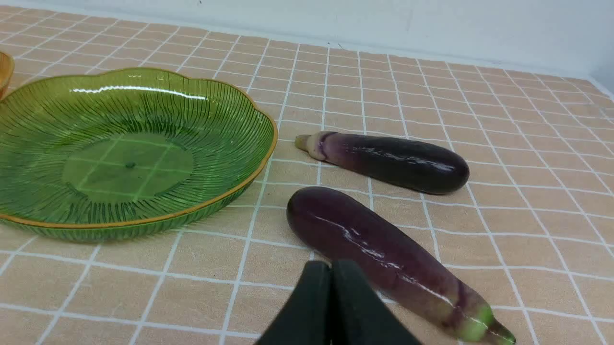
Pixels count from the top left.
Ranking the spot at pixel x=245, y=117 and the spot at pixel x=548, y=323 by depth, the farther comes out as the spot at pixel x=245, y=117.
In terms of distance to the camera, between the spot at pixel x=453, y=39 and the spot at pixel x=584, y=150 the larger belongs to the spot at pixel x=453, y=39.
The estimated depth of the spot at pixel x=137, y=84 from the camera is 44.5 cm.
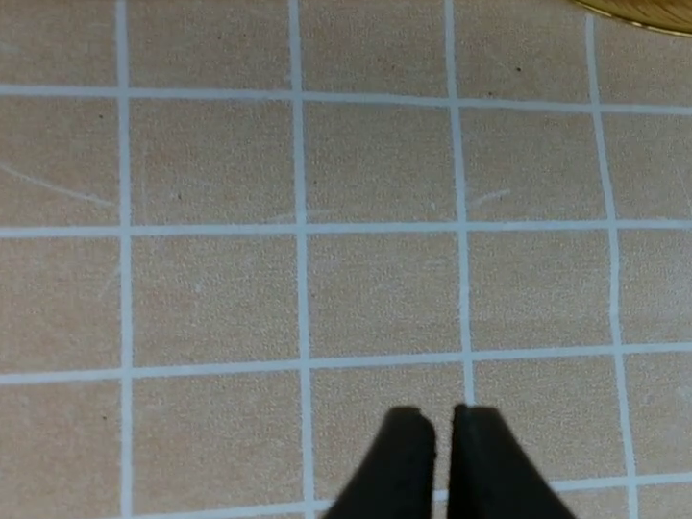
The estimated depth of the spot at pixel x=527, y=21 from the camera is 27.4 cm.
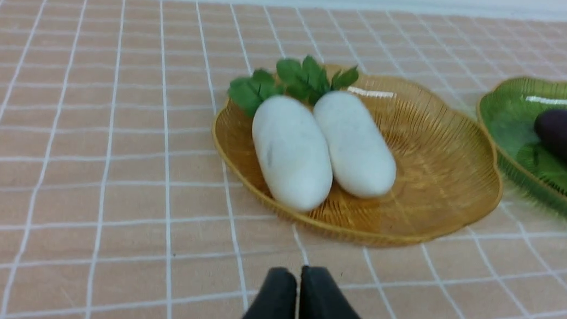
The estimated depth of the spot at pixel x=142, y=309 from the camera is 30.4 cm.
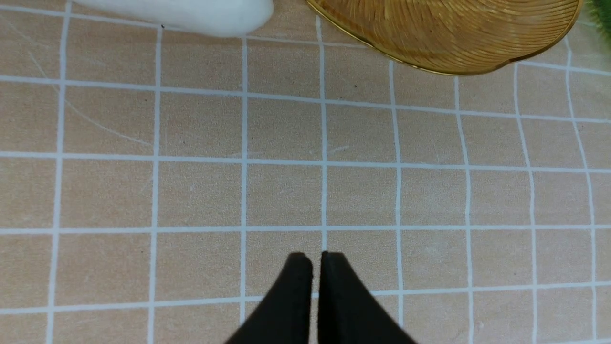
The estimated depth of the spot at pixel x=495, y=59 from the camera is 29.0 cm.
